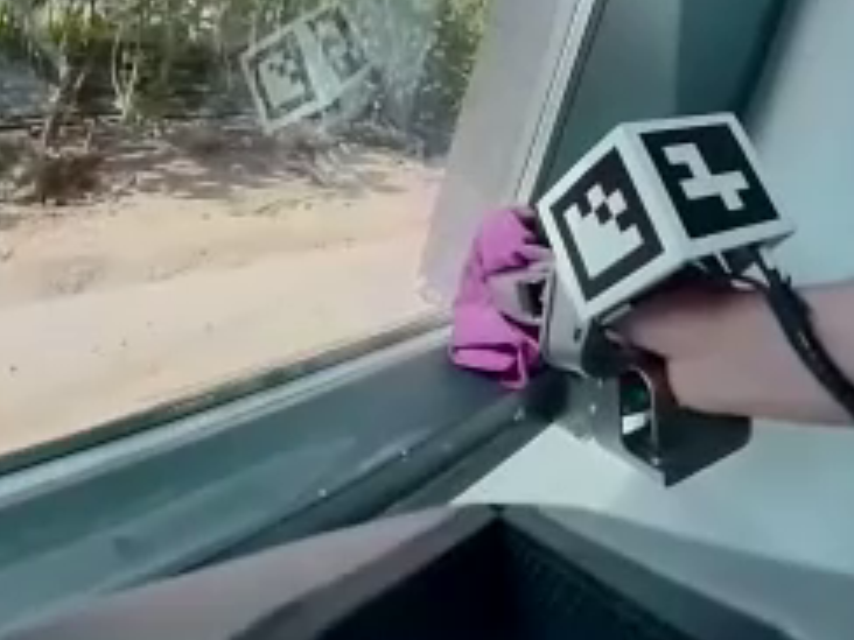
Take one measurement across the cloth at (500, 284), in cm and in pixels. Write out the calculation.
True size ~ 11.3 cm
Edges: (493, 374), (506, 210)
Size in pixels = sqrt((506 - 493)**2 + (374 - 210)**2) = 165 px
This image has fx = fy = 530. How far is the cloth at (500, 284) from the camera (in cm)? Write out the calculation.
Depth = focal length * true size / size in pixels = 530 * 11.3 / 165 = 36.3 cm
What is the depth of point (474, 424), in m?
0.34
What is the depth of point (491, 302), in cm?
35.4
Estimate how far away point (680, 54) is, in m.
0.33
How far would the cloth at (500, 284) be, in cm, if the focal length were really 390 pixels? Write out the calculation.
Depth = focal length * true size / size in pixels = 390 * 11.3 / 165 = 26.7 cm
